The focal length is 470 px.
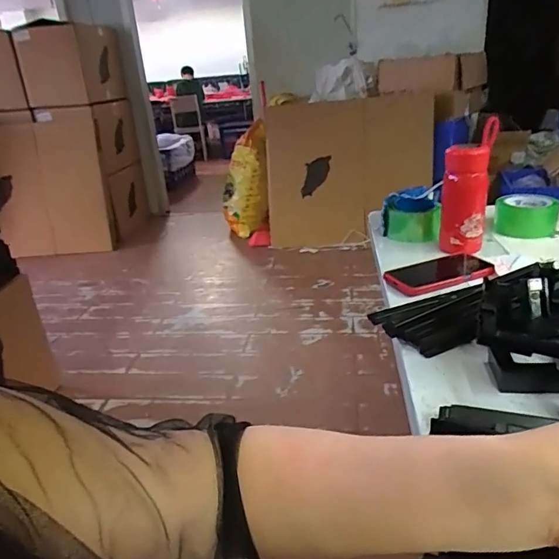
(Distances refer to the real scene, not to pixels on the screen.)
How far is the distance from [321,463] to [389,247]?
655 mm

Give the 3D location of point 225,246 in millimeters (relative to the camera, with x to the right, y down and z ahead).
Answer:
(-339, -207, 2961)

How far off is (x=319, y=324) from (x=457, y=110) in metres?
1.367

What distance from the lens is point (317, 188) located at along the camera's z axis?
8.928 ft

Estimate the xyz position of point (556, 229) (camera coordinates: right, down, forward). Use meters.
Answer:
(0.500, -0.090, 0.844)

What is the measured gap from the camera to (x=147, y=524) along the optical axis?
26.4cm

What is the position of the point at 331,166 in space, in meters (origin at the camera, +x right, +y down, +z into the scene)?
(0.301, -0.652, 2.706)

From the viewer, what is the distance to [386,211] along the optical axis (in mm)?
888

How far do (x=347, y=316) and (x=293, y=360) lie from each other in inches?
13.46

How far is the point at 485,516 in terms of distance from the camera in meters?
0.239

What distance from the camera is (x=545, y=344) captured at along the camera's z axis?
481mm

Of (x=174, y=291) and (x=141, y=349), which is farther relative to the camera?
(x=174, y=291)

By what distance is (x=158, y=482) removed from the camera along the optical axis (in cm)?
27.0

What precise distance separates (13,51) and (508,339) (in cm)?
246.2

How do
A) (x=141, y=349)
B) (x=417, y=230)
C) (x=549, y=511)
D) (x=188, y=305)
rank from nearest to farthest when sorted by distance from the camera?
(x=549, y=511), (x=417, y=230), (x=141, y=349), (x=188, y=305)

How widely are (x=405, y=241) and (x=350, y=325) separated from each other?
1.160m

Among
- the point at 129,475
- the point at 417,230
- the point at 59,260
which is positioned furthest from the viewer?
the point at 59,260

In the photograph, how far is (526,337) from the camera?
490 mm

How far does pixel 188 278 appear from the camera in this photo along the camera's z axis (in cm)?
253.1

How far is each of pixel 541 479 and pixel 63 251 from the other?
9.385ft

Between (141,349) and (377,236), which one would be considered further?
(141,349)

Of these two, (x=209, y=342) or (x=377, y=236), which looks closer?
(x=377, y=236)

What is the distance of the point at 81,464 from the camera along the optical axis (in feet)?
0.779
